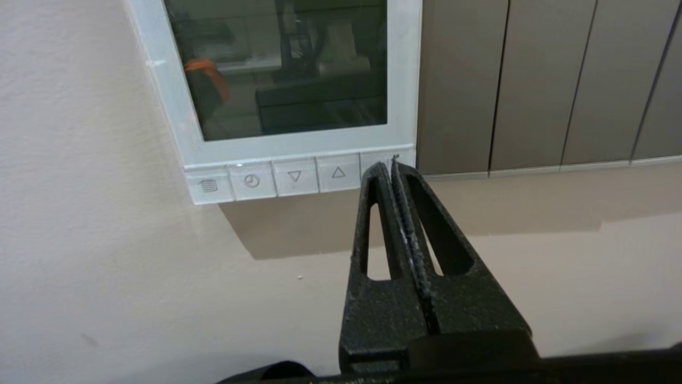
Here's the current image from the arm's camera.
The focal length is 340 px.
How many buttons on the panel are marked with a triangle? Two buttons are marked with a triangle.
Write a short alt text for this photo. A black robot gripper reaches towards the buttons below the dark screen of a white control panel.
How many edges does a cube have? A cube has twelve edges.
What's the range from the camera to the surface at (649, 97)? Report lengths in m. 0.121 meters
What's the range from the camera to the buttons near (299, 177)? Report lengths in m. 0.124 meters
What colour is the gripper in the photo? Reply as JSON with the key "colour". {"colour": "black"}
